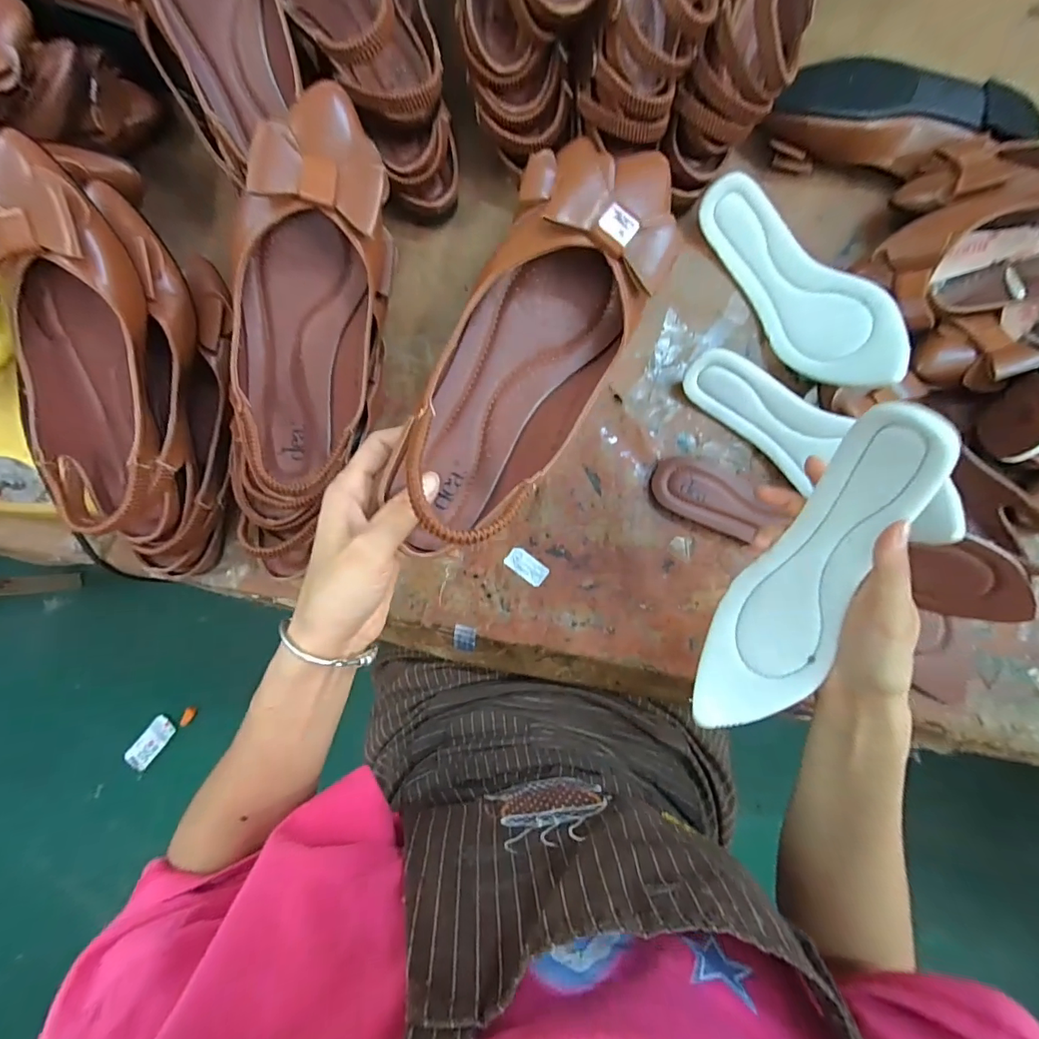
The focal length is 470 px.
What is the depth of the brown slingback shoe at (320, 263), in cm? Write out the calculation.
Edges: (325, 80), (296, 499)
Real size across the line of sight ≈ 28.0 cm
Size in the image = √((325 - 296)² + (499 - 80)²) = 420 px
Distance = focal length · real size / size in the image = 470 · 28.0 / 420 = 31.3 cm
